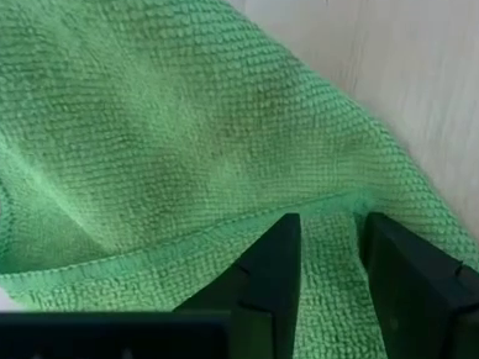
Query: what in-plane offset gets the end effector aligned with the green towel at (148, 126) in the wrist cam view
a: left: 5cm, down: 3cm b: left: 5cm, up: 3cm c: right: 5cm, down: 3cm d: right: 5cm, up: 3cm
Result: b
